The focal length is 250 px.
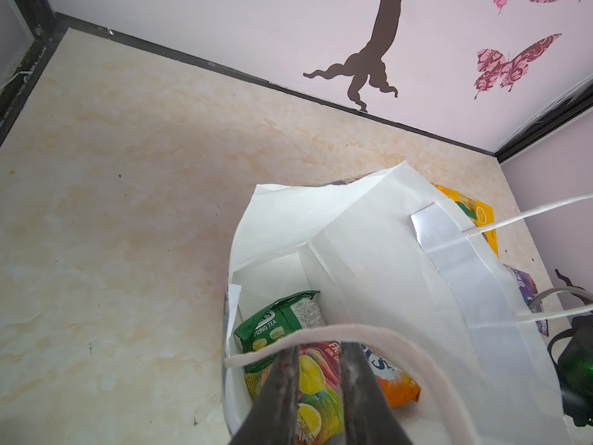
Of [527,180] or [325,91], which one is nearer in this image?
[325,91]

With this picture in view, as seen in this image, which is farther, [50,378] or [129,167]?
[129,167]

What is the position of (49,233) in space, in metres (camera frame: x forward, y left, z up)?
(0.327, 0.293, -0.012)

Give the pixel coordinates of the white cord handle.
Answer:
[343,333]

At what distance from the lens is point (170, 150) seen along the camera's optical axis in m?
0.41

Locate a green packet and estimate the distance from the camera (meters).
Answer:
(282, 320), 0.325 meters

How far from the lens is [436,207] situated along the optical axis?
186mm

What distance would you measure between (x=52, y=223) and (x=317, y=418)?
36.9 centimetres

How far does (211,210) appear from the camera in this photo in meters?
0.40

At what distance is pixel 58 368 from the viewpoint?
0.944 ft

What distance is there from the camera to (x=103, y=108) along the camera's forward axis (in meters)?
0.41

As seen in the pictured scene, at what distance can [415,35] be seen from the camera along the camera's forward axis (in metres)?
0.49

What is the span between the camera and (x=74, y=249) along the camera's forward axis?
32.9 cm

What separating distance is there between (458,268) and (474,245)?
23 millimetres

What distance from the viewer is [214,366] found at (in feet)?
1.07

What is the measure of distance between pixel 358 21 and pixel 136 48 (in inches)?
16.53

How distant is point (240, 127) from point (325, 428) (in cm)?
44.0

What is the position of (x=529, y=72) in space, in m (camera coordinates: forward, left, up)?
(0.565, -0.594, 0.357)

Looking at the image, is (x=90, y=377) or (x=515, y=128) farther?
(x=515, y=128)

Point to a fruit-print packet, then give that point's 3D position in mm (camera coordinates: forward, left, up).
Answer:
(317, 385), at (244, -21, -145)
